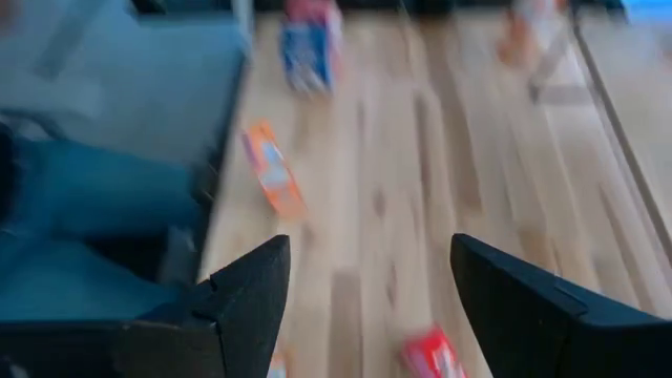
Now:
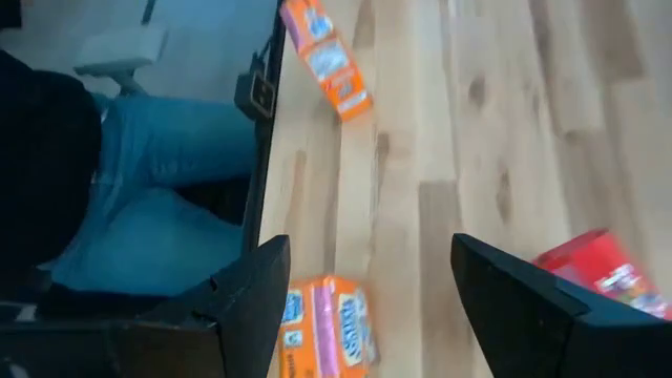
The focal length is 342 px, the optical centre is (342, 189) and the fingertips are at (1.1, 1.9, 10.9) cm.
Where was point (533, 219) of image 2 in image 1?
[409, 306]
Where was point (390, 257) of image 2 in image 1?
[306, 330]
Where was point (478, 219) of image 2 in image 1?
[373, 302]
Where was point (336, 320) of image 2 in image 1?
out of view
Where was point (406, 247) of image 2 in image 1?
[320, 322]
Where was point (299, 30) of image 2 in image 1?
[257, 155]
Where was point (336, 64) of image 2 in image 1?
[281, 180]
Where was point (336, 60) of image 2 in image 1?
[282, 177]
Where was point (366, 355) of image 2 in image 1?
out of view
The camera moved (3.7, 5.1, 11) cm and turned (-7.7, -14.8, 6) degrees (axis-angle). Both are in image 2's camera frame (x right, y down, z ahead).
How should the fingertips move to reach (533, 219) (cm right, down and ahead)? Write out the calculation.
Match in image 1: (409, 306)
Lens distortion: small
Corrected for the turn = (409, 306) rotated by (7.7, 14.8, -6) degrees = (514, 252)
Shift in y = 252 - 219 = 33 px
Pixels from centre = 252 - 189 = 63 px
Depth = (focal length * move down - pixels from centre * move ahead) / shift = (342 * 5.1 - 63 * 11) / 33 = (1744.2 - 693) / 33 = 1051.2 / 33 = 31.9 cm
Right of the camera: about 18.1 cm
Down from the camera: about 2.8 cm
From the fingertips = (right, down, depth) - fingertips = (18.1, 2.8, 31.9) - (1.1, 1.9, 10.9) = (17.0, 0.9, 21.0) cm
Between the fingers? no
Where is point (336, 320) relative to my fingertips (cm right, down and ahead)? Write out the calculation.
Match in image 1: out of view, so can't triangulate
Depth: about 23.4 cm
Right of the camera = (x - centre x) * depth / focal length = (336 - 342) * 23.4 / 342 = -0.4 cm
Down from the camera = (y - centre y) * depth / focal length = (320 - 189) * 23.4 / 342 = 9.0 cm
From the fingertips = (right, down, depth) - fingertips = (-0.4, 9.0, 23.4) - (1.1, 1.9, 10.9) = (-1.5, 7.1, 12.5) cm
Between the fingers? no
